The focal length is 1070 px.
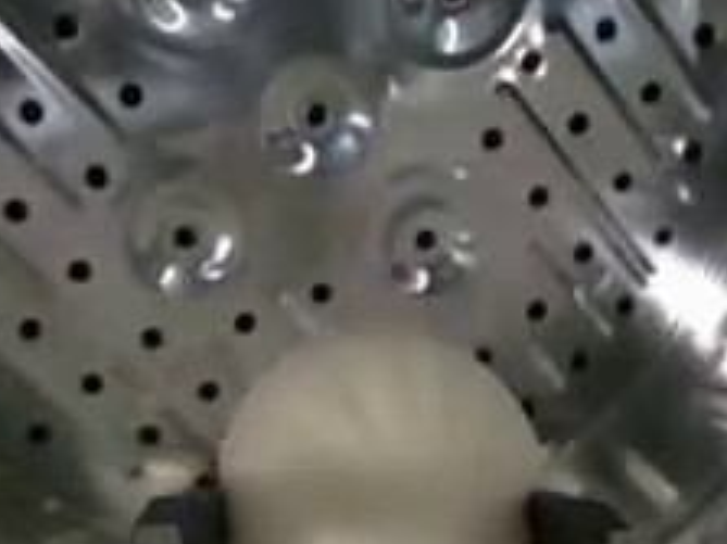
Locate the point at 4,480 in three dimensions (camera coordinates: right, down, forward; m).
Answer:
(-0.109, 0.063, 0.319)

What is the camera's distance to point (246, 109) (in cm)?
30.0

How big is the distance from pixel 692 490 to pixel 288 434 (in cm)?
12.5

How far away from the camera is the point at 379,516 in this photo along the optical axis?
21.7 centimetres

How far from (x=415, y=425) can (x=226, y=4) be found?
13.2 centimetres

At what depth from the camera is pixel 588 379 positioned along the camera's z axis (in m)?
0.349

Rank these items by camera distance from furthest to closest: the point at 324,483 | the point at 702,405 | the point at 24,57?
the point at 702,405, the point at 24,57, the point at 324,483

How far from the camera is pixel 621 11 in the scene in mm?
314

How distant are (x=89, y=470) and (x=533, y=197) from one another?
0.160m

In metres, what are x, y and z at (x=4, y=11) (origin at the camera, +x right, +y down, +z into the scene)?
(-0.095, -0.069, 0.277)

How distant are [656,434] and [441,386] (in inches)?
4.70

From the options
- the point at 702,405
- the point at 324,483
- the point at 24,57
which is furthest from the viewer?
the point at 702,405

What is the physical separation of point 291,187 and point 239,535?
0.119 metres

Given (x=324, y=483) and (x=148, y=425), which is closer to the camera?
(x=324, y=483)

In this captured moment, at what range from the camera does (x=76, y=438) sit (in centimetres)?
32.2

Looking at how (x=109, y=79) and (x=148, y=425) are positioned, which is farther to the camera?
(x=148, y=425)

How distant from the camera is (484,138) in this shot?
31.9cm

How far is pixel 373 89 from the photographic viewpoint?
1.004 feet

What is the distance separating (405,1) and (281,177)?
0.061 m

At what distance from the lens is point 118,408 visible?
0.322m

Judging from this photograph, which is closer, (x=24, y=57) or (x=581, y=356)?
(x=24, y=57)

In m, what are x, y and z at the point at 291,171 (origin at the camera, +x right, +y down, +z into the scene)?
(-0.021, -0.029, 0.309)

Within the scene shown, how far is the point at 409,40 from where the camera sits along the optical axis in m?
0.304
